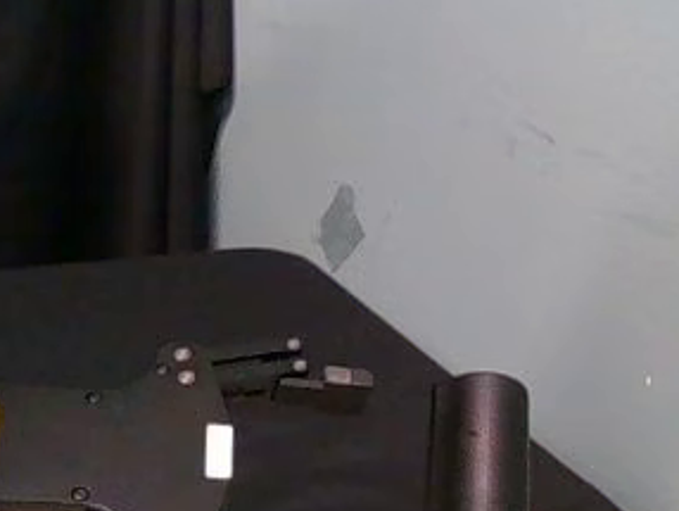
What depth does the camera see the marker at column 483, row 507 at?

About 16.0 cm

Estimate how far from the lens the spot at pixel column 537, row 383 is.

About 55.5 cm

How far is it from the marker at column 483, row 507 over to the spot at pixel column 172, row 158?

About 76.6 cm

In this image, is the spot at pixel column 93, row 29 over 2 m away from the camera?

Nope

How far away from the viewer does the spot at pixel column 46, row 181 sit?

About 89.6 cm

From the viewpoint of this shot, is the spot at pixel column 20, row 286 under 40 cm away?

Nope

